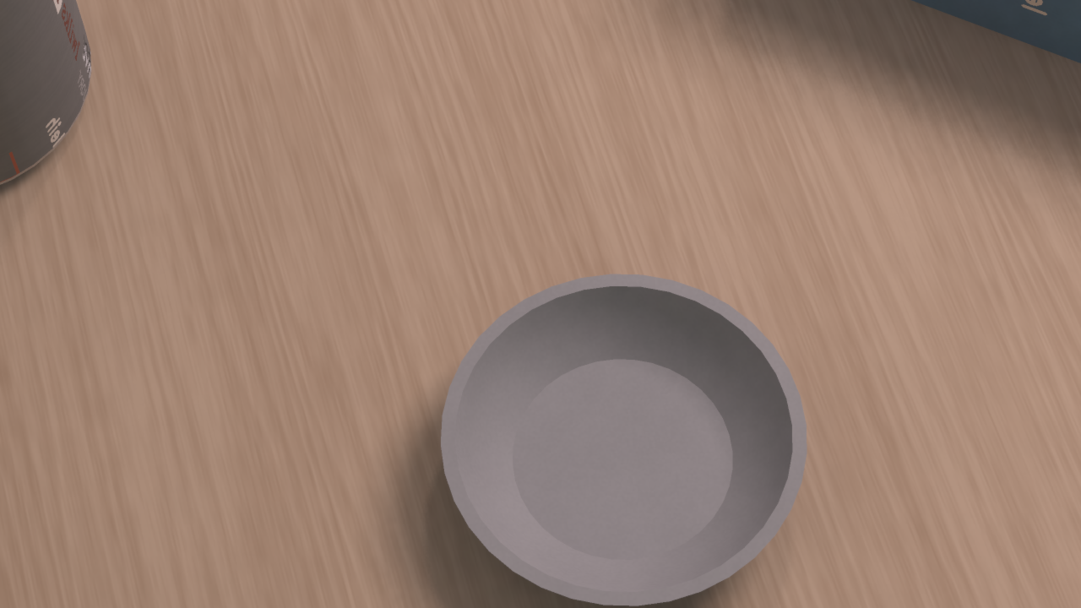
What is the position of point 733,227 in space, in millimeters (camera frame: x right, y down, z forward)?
(44, -17, 548)

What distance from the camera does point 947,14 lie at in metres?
0.575

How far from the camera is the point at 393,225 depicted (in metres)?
0.549

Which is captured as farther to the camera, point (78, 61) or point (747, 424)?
point (78, 61)

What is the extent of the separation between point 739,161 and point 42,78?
0.519ft

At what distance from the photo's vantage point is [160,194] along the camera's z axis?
1.816 feet

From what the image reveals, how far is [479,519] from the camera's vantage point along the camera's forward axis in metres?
0.497

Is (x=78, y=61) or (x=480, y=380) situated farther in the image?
(x=78, y=61)

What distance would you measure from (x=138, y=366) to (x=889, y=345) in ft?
0.543

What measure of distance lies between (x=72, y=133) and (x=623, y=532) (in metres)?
0.163

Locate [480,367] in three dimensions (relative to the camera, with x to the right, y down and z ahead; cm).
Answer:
(-1.3, 1.4, 51.6)

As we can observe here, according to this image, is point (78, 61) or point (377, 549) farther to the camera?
point (78, 61)

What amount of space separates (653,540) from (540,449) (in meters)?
0.032

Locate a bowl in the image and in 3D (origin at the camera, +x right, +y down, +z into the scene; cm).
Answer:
(623, 439), at (1.8, 2.9, 51.8)

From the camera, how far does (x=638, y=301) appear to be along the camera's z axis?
20.66 inches

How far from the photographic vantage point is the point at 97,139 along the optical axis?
561 millimetres

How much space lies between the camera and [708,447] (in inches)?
20.37

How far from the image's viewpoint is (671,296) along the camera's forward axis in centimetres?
52.2
